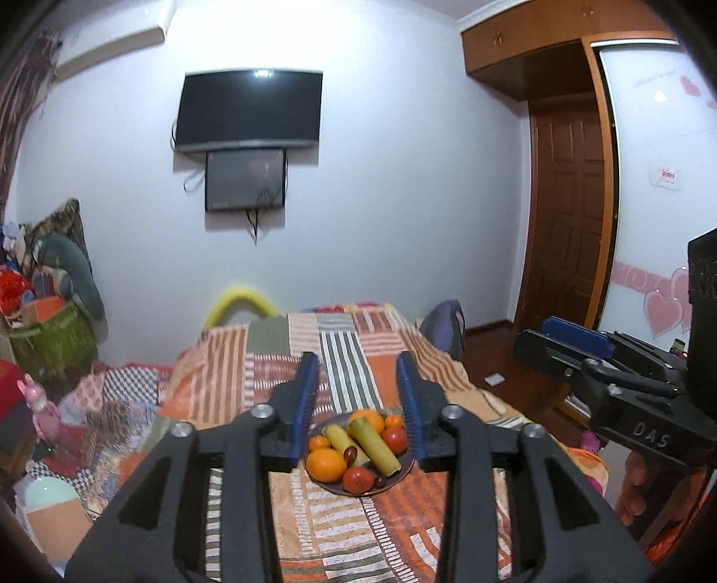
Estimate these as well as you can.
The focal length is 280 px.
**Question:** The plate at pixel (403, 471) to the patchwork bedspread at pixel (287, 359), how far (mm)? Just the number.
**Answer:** 375

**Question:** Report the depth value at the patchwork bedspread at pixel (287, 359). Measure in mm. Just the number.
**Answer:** 623

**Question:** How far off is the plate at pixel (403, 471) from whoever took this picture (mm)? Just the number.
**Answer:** 362

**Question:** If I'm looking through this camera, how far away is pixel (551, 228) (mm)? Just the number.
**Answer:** 1710

